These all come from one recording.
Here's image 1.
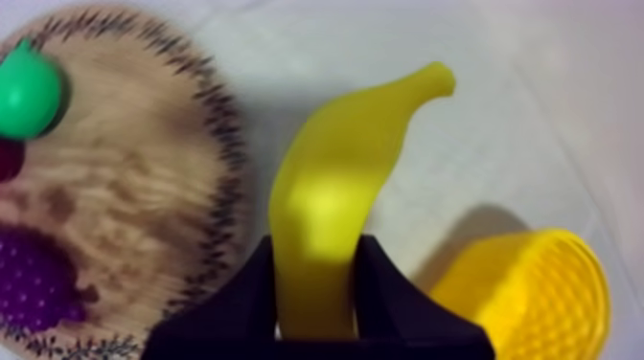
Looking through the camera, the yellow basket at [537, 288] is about 33.6 cm away.
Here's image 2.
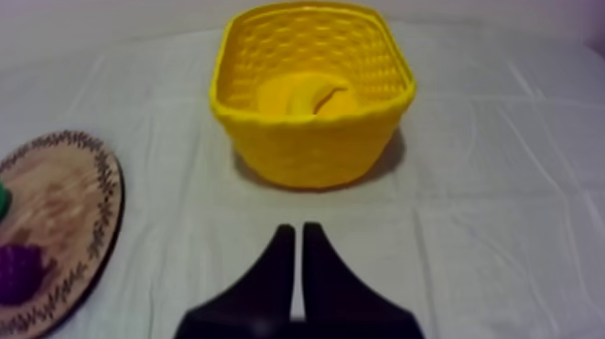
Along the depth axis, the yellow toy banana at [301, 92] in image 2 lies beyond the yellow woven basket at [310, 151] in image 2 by 14.7 cm.
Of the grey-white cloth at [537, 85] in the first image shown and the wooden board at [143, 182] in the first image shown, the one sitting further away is the grey-white cloth.
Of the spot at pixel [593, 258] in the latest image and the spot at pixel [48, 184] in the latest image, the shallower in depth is the spot at pixel [593, 258] in the latest image.
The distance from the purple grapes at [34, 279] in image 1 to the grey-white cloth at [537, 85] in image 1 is 50.3 cm.
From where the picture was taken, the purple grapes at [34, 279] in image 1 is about 18.9 cm away.
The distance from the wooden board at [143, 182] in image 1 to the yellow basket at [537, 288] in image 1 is 38.2 cm.
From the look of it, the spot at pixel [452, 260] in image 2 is 29.3 cm from the camera.
